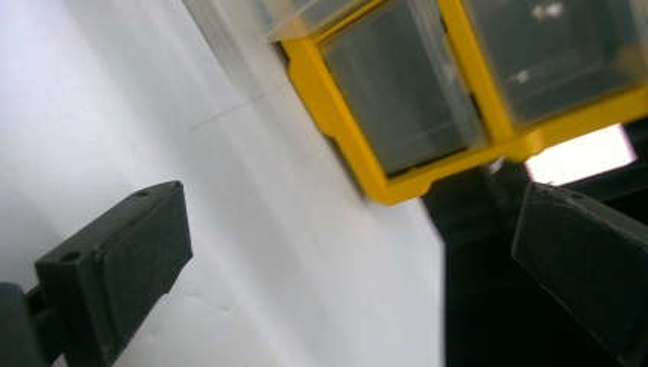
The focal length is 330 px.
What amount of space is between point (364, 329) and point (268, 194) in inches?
4.34

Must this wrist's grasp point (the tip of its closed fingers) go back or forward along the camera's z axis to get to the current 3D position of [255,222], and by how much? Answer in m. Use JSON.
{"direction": "forward", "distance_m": 0.051}

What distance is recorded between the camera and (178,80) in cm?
15.1

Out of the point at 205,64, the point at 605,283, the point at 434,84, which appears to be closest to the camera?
the point at 605,283

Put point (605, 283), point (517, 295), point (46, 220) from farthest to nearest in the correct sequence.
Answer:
1. point (517, 295)
2. point (46, 220)
3. point (605, 283)

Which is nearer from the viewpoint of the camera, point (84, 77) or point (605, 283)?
point (605, 283)

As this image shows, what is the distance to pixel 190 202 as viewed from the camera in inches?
5.28

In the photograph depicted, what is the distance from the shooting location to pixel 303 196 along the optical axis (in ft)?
0.676

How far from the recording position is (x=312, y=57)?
23.2 centimetres

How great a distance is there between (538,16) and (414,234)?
0.776ft

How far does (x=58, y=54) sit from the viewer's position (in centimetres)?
11.0

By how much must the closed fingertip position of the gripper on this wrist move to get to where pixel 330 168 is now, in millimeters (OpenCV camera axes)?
(-3, -17, 139)

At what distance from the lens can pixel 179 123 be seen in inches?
5.63

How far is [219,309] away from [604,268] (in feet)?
0.392

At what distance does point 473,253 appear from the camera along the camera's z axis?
1.337 meters

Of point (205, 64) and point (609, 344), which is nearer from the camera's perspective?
point (609, 344)

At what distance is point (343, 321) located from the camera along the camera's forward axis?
0.642ft

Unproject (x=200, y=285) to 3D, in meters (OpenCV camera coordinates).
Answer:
(-0.046, 0.039, 0.125)

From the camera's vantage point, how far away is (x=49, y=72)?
105mm

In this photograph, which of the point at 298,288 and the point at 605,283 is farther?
the point at 298,288

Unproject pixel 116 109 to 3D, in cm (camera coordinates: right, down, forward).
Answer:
(-7.5, -2.7, 12.1)

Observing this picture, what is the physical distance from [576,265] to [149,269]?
0.309ft

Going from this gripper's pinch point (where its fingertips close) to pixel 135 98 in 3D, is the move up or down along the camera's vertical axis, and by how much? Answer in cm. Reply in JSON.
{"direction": "up", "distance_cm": 4.0}

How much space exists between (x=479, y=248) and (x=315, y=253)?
1.330 m

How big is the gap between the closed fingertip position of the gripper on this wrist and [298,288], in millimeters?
80

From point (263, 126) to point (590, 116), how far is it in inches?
7.99

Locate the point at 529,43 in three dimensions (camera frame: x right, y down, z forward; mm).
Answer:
(127, -86, 204)
